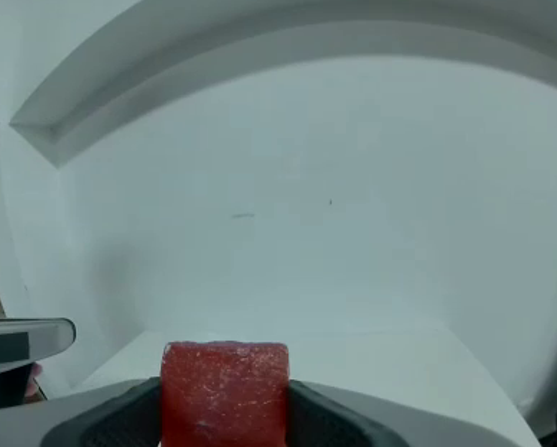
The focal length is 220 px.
depth of the spot at (401, 191) (inches):
16
camera-to-spot at (237, 79) distance (inches):
16
the spot at (388, 236) z distance from camera (inches):
16
Distance (the spot at (237, 79), the spot at (388, 236)) (inches):
16
